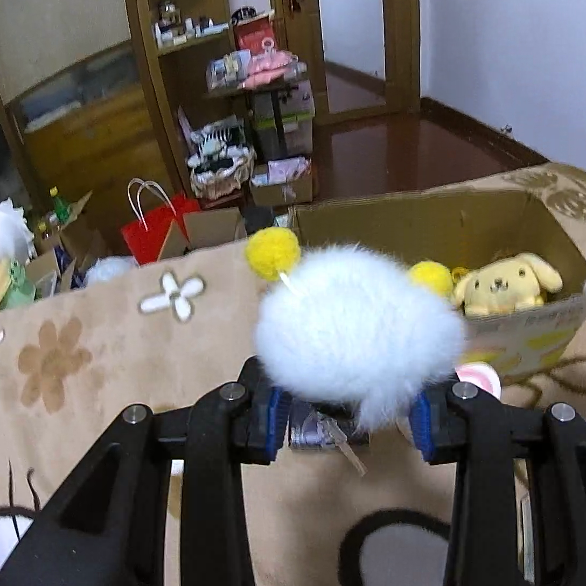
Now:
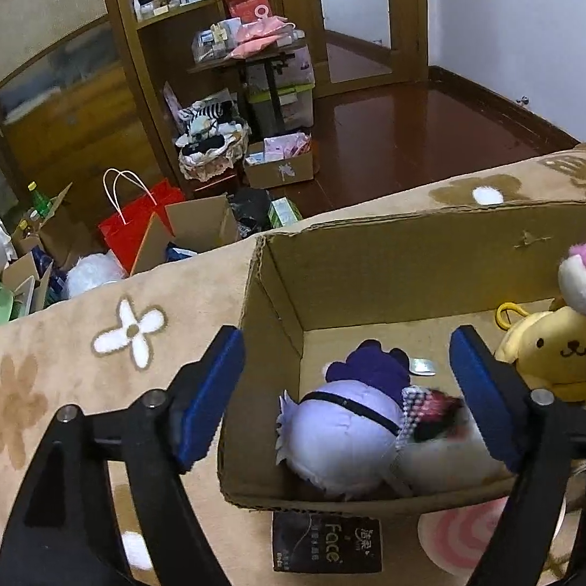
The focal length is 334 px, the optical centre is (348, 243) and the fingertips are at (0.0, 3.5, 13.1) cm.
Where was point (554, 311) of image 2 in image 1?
[487, 265]
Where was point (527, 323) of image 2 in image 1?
[469, 276]
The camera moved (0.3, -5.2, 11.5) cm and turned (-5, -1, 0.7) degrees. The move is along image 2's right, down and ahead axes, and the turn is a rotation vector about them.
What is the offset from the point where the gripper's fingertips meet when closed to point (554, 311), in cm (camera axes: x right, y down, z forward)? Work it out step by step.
Match in image 1: (487, 265)
Lens distortion: too large to triangulate
Depth by eye ≈ 19.9 cm
Right of the camera ≈ 14.6 cm
Down from the camera ≈ 4.8 cm
Offset = (right, down, depth) − fingertips = (14.6, 4.8, 19.9) − (0.0, 3.5, 13.1) = (14.6, 1.3, 6.8) cm
Between the fingers? no
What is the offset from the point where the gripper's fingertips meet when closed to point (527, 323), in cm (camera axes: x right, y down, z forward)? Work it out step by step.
Match in image 1: (469, 276)
Lens distortion: too large to triangulate
Depth by eye ≈ 20.2 cm
Right of the camera ≈ 12.4 cm
Down from the camera ≈ 5.6 cm
Offset = (right, down, depth) − fingertips = (12.4, 5.6, 20.2) − (0.0, 3.5, 13.1) = (12.4, 2.1, 7.1) cm
Between the fingers? no
